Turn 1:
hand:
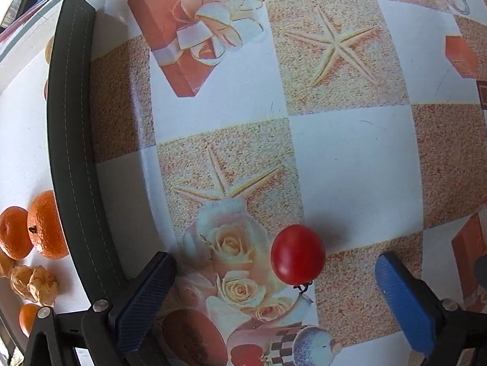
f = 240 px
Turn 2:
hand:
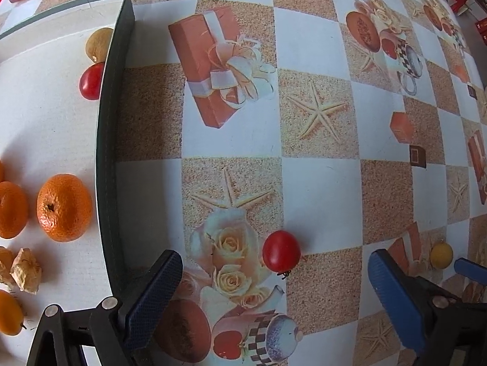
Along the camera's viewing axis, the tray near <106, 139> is 0.10 meters out.
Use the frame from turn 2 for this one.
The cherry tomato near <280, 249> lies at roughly 0.13 meters from the camera.
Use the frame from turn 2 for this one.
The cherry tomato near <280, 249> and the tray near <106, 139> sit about 0.11 meters from each other.
